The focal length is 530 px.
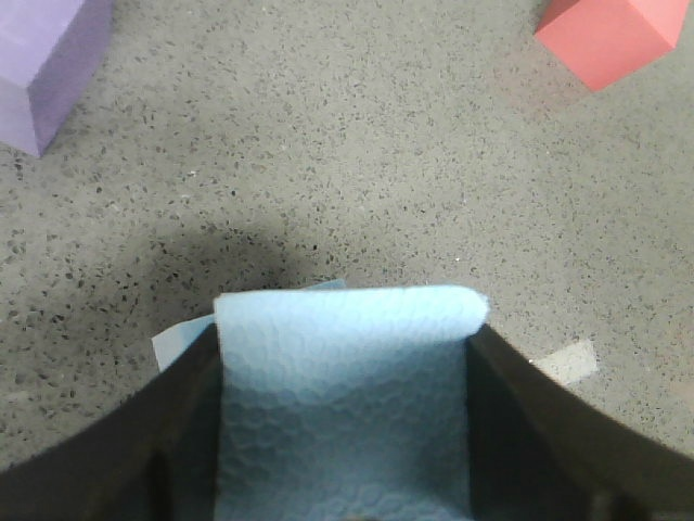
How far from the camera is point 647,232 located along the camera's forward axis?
1.209 feet

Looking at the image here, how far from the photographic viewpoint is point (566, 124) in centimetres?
35.7

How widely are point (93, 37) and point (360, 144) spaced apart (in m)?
0.131

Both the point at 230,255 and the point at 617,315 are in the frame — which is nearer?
the point at 230,255

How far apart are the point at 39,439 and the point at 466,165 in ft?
0.796

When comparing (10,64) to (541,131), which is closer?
(10,64)

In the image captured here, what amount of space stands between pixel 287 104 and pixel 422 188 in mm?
85

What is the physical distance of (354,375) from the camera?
104 mm

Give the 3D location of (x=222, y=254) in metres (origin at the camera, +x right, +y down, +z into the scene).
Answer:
(-0.055, 0.008, 0.234)

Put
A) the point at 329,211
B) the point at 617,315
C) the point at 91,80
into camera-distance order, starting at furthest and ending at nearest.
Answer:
the point at 617,315, the point at 329,211, the point at 91,80

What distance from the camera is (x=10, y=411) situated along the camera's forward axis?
0.188 metres

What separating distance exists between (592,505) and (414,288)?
0.173 ft

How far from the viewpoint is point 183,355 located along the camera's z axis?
101 mm

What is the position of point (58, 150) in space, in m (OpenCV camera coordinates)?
(-0.116, -0.034, 0.214)

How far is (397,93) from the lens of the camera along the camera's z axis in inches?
11.76

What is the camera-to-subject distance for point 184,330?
18.9 centimetres

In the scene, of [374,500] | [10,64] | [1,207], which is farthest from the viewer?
[1,207]

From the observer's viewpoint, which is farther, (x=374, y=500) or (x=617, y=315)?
(x=617, y=315)

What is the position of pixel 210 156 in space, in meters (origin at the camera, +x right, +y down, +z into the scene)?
(-0.062, -0.036, 0.242)

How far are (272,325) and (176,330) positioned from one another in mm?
101

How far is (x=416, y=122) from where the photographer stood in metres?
0.300

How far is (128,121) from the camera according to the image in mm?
229

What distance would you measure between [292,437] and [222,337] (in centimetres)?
2.3
